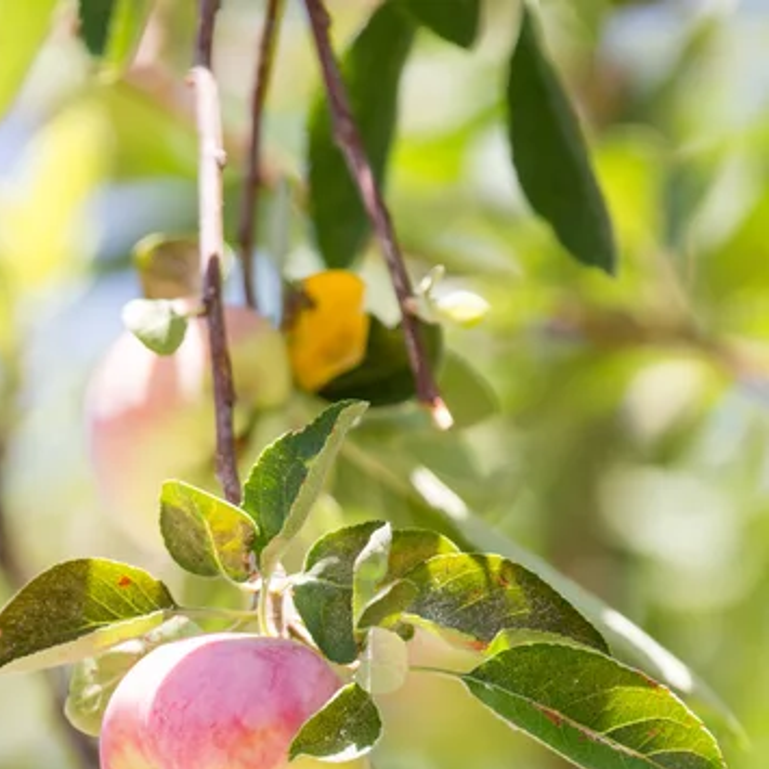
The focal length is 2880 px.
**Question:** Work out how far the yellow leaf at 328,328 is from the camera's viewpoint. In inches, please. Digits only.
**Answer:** 31.8

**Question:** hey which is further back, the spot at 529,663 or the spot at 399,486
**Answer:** spot at 399,486

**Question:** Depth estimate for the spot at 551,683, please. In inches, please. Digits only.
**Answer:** 26.5

